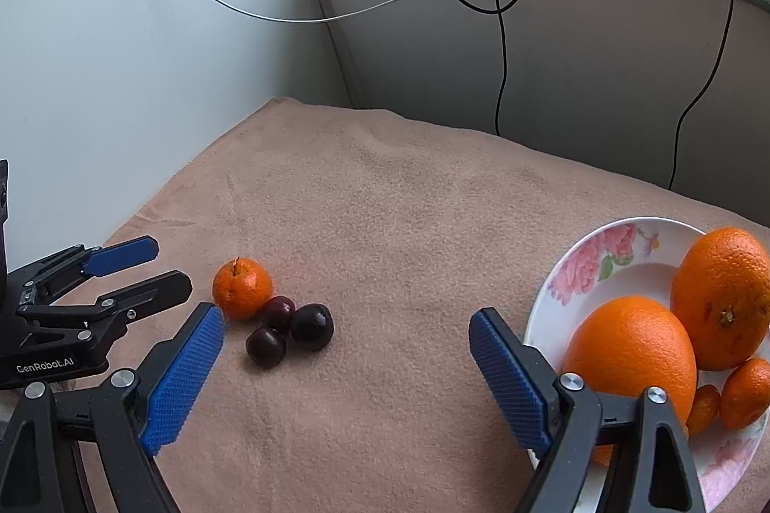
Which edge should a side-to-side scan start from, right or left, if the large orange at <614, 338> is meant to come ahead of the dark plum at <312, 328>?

Right

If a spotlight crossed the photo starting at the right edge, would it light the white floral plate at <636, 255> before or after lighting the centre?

Before

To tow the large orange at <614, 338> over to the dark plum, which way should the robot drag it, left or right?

Left

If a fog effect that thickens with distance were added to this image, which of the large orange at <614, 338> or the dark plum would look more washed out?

The dark plum

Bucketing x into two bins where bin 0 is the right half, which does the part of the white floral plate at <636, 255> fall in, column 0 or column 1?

Column 0

